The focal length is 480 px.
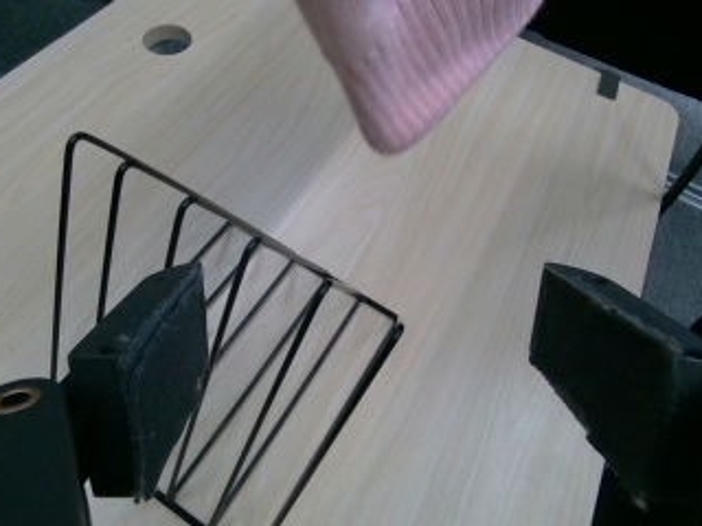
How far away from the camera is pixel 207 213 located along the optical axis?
1.291ft

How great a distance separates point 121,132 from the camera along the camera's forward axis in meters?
0.421

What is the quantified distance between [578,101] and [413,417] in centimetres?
40.2

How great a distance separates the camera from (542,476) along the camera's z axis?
33.3cm

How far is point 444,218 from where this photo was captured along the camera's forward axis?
1.402ft

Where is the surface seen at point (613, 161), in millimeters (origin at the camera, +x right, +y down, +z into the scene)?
(266, -104, 495)

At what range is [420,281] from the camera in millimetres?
392

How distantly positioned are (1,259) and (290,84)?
30.3cm

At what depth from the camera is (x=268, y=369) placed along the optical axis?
0.339 m

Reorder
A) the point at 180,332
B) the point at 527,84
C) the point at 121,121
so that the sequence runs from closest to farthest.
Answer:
1. the point at 180,332
2. the point at 121,121
3. the point at 527,84

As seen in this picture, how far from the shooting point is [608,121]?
524 millimetres

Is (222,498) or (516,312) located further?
(516,312)

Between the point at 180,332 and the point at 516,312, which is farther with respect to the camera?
the point at 516,312

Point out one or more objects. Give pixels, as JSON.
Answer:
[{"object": "rack", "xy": [227, 329]}]

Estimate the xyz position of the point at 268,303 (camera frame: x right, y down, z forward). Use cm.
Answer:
(-6.3, 3.1, 36.3)

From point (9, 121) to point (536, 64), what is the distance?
0.546 meters

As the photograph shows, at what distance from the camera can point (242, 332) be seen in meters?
0.349

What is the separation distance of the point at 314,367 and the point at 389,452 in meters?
0.077
